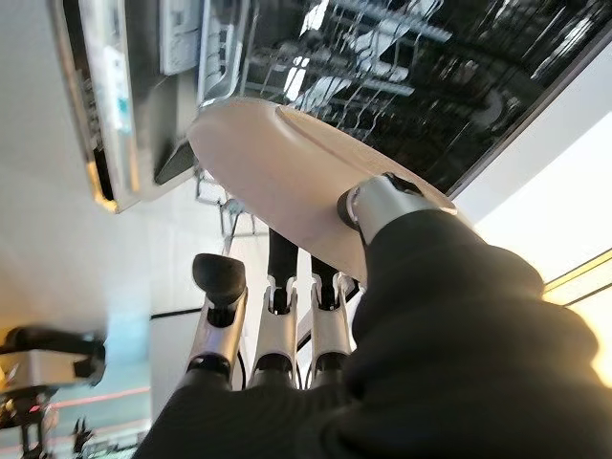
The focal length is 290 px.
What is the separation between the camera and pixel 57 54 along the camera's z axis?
307mm

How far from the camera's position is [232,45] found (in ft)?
1.22

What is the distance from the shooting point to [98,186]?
0.44 metres

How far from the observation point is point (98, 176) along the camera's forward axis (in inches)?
16.76

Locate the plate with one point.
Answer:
(278, 163)
